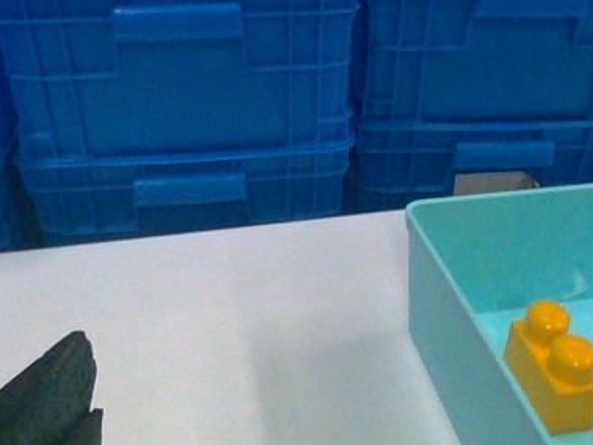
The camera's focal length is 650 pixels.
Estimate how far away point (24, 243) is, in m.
0.632
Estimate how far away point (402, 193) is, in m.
0.697
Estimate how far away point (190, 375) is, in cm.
42.9
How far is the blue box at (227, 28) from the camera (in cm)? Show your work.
True span ≈ 29.0 cm
Edge pixels: (0, 41), (351, 22)
Span in pixels = √((351 - 0)² + (41 - 22)²) = 352 px
Distance = focal length × true span / span in pixels = 650 × 29.0 / 352 = 53.6 cm
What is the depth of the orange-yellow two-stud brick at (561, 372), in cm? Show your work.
True span ≈ 7.2 cm
Edge pixels: (526, 314), (592, 424)
Span in pixels = √((592 - 526)² + (424 - 314)²) = 128 px
Distance = focal length × true span / span in pixels = 650 × 7.2 / 128 = 36.6 cm
